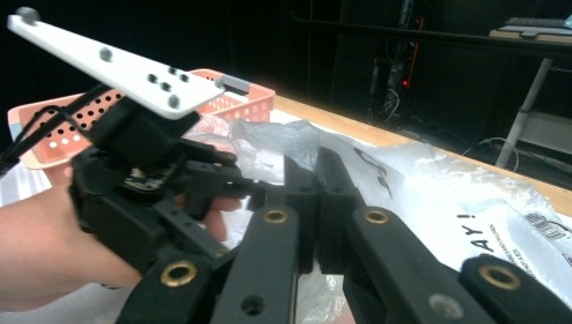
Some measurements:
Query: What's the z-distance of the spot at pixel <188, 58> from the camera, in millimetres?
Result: I'd estimate 1088 millimetres.
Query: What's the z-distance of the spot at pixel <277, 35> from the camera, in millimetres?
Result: I'd estimate 1371 millimetres.
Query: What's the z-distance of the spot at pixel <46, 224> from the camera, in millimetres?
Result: I'd estimate 145 millimetres.
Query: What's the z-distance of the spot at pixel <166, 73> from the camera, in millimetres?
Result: I'd estimate 155 millimetres.
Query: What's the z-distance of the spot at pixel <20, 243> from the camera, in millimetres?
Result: I'd estimate 143 millimetres.
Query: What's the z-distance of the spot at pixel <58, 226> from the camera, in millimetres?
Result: I'd estimate 145 millimetres.
